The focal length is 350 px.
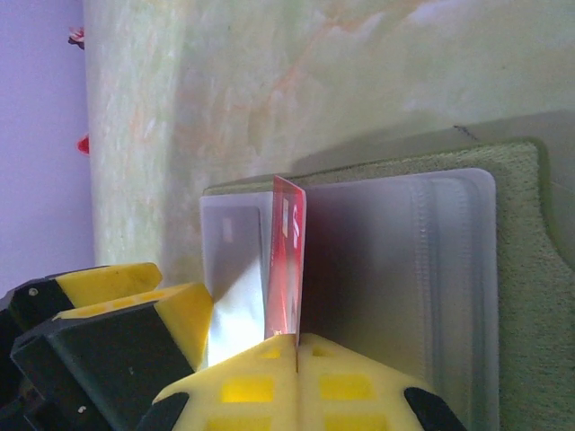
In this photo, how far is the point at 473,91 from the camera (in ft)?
0.26

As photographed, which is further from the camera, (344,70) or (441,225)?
(344,70)

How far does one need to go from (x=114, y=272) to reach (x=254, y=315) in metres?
0.11

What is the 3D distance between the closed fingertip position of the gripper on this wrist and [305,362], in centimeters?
1.9

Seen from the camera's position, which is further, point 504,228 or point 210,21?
point 210,21

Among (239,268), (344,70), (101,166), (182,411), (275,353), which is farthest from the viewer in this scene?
(101,166)

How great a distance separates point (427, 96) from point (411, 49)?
0.045 feet

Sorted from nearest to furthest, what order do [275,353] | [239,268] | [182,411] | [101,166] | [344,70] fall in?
[182,411]
[275,353]
[344,70]
[239,268]
[101,166]

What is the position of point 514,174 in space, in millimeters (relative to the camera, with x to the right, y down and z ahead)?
(47, -9, 73)

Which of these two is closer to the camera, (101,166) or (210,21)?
(210,21)

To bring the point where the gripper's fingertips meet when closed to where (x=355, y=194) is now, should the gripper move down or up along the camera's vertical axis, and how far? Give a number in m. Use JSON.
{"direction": "up", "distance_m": 0.043}

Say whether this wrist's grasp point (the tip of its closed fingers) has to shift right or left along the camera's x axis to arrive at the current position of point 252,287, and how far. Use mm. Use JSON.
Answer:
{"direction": "left", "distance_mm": 18}

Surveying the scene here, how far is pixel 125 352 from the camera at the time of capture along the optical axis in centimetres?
13.1

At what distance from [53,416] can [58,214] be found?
1.739 feet

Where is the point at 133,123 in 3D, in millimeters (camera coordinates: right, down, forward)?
(-138, -82, 307)

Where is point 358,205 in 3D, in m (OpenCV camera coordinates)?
(0.019, -0.003, 0.100)

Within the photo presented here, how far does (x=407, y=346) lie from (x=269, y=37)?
0.12 m

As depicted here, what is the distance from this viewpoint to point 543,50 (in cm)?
6.8

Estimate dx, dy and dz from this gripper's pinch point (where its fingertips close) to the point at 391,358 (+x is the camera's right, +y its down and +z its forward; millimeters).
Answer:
(26, 2, 1)

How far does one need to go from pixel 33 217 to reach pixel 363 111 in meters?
0.61

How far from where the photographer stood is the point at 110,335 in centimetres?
12.8

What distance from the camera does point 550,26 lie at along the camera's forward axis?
0.07 meters

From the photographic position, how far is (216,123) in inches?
7.05

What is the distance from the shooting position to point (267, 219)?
13.8cm

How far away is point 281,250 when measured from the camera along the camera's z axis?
0.12m

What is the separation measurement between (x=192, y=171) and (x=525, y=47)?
0.17 m

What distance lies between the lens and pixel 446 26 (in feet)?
0.27
